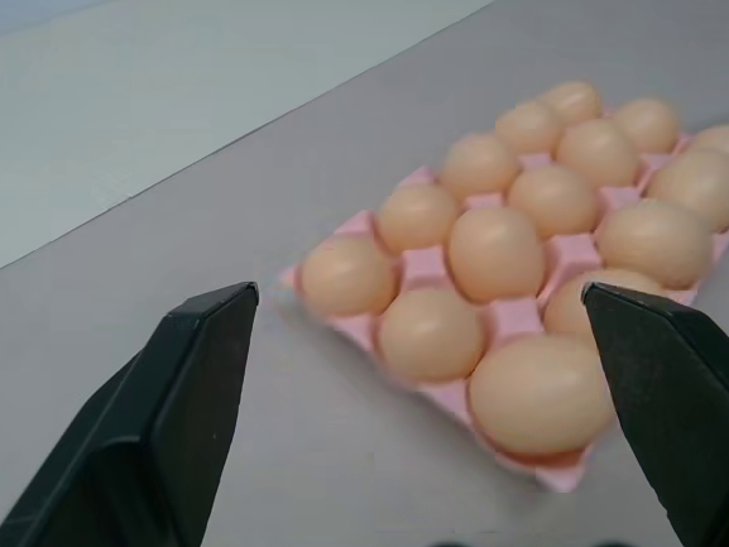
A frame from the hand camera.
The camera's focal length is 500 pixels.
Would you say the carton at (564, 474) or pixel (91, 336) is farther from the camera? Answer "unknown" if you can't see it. Pixel (91, 336).
